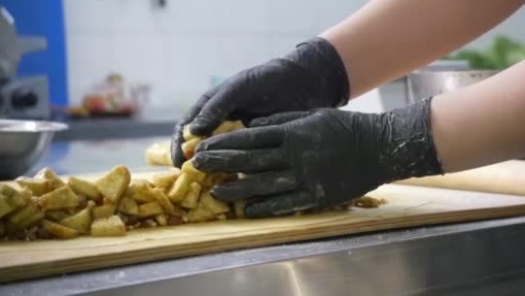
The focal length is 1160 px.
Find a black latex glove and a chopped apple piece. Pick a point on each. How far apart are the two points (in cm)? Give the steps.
Black latex glove: pixel (319, 157), depth ≈ 112.0 cm
Chopped apple piece: pixel (60, 199), depth ≈ 107.3 cm
Gap across the image ≈ 24.4 cm
Depth gap = 112.0 - 107.3 = 4.7 cm
Total distance = sqrt(gap across the image^2 + depth gap^2) = sqrt(24.4^2 + 4.7^2) = 24.8 cm
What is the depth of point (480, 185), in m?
1.314
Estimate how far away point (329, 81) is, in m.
1.313
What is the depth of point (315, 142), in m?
1.121
